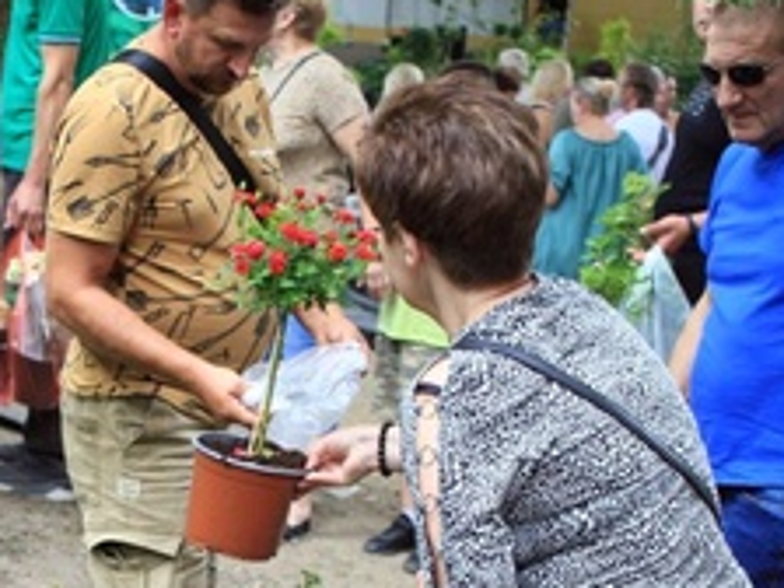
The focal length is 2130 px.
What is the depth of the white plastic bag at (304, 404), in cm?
412.1
